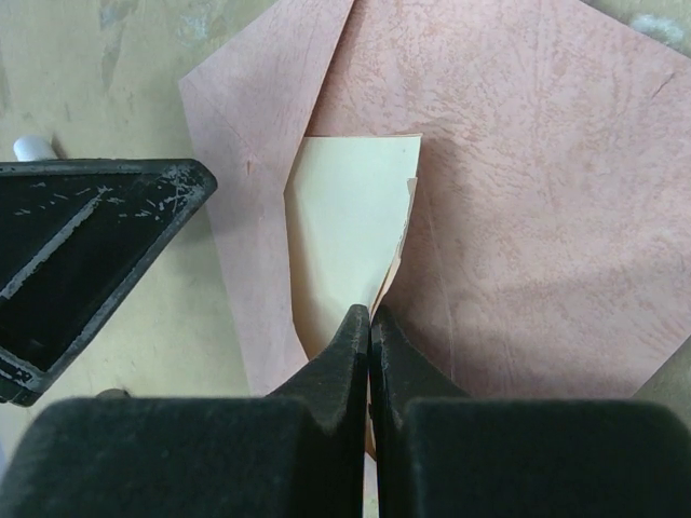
Say the depth of point 180,151.
Options: 37.5 centimetres | 21.5 centimetres
-> 21.5 centimetres
Any idea how far point 180,151 is from point 262,229?
Options: 10.1 centimetres | 6.3 centimetres
-> 6.3 centimetres
From the camera, how far is point 682,83?
Options: 19.0 centimetres | 4.2 centimetres | 9.0 centimetres | 40.1 centimetres
-> 9.0 centimetres
How far from the camera would you say point 68,109 is?
Options: 12.0 centimetres | 28.6 centimetres | 18.5 centimetres
-> 28.6 centimetres
Is point 679,24 further away from the camera than point 117,328?
Options: No | Yes
-> No
From where this photo was taken, how far away is point 272,85?
Options: 1.7 centimetres | 7.8 centimetres | 3.6 centimetres | 16.8 centimetres
-> 16.8 centimetres
From the camera's point of view, is point 262,229 more than 8.2 centimetres away?
Options: No | Yes
-> Yes
